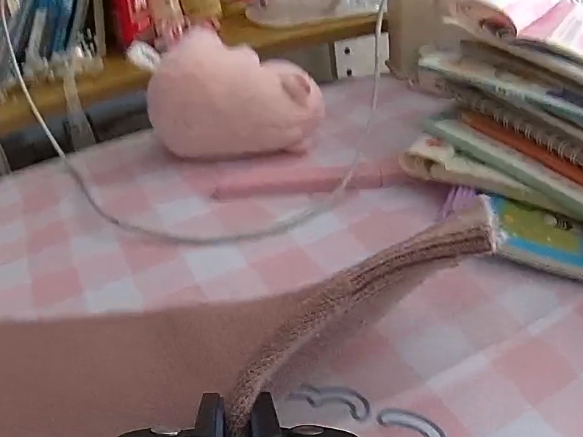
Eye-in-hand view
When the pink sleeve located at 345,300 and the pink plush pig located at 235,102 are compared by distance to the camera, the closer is the pink sleeve.
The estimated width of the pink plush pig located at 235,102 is 10.5 centimetres.
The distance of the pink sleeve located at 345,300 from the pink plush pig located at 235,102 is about 22.8 centimetres.
